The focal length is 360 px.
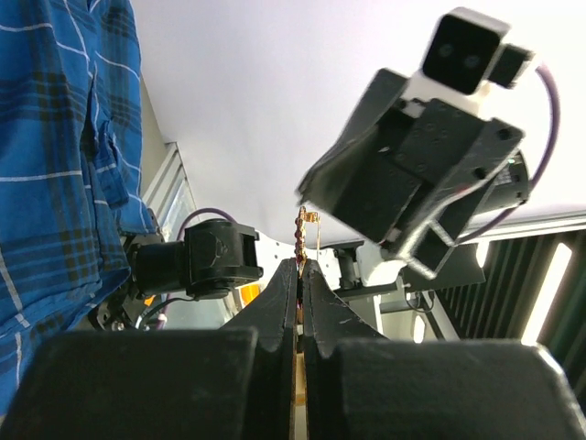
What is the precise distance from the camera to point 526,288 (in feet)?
10.318

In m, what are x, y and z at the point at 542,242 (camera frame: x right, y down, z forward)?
(2.008, 0.179, 2.905)

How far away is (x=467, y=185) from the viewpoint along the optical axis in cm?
18.7

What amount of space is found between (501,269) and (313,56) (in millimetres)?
3557

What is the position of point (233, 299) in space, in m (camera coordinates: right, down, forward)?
(-0.164, 0.199, 0.905)

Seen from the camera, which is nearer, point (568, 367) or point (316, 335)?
point (316, 335)

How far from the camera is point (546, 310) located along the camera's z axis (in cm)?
285.2

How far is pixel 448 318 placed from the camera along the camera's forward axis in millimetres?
4518

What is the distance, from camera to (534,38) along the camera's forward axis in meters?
0.599

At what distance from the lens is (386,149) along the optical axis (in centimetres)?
22.1

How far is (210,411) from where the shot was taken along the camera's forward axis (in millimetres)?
29

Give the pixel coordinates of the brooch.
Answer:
(302, 234)

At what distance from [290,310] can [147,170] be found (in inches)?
20.13

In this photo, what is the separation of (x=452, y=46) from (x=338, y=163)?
0.120m

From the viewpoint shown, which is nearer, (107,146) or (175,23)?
(107,146)

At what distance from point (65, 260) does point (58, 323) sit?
63mm

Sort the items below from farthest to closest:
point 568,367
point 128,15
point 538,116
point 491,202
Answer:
point 568,367 > point 538,116 > point 128,15 > point 491,202

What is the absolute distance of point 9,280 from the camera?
0.793 feet
